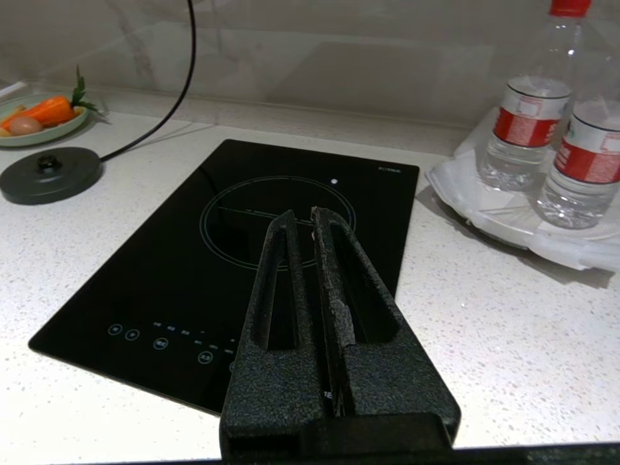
If you stretched a string from the spot at column 569, row 70 straight to the hob at column 250, row 232, how long would it be? No need to be exact.
15 inches.
depth check: the hob at column 250, row 232 beyond the spot at column 59, row 112? Write 1 for yes and 0 for no.
0
What's the extra depth of the spot at column 569, row 70 beyond the spot at column 62, row 379? No need to be exact.
4 inches.
